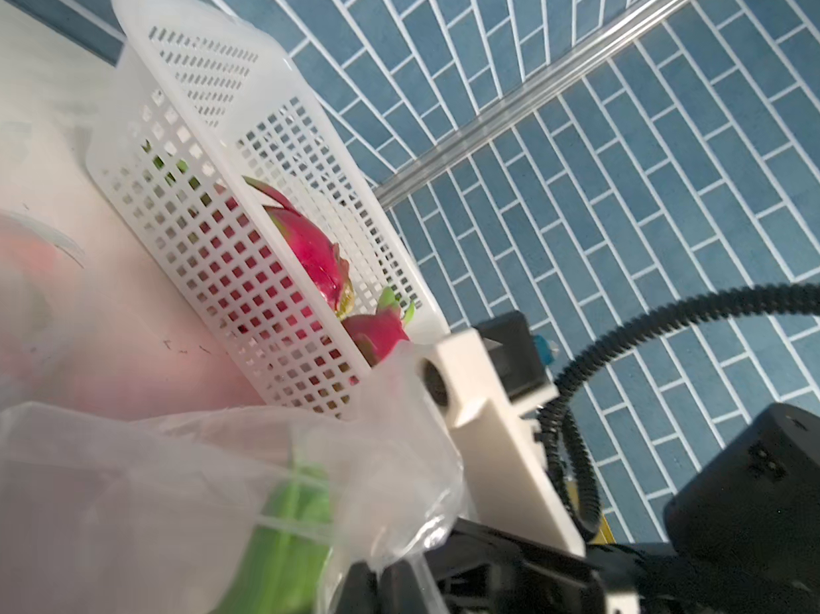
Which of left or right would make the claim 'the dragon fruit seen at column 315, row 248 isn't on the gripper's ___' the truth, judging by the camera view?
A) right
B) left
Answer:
A
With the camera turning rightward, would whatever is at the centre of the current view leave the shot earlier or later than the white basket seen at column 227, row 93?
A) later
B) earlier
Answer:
A
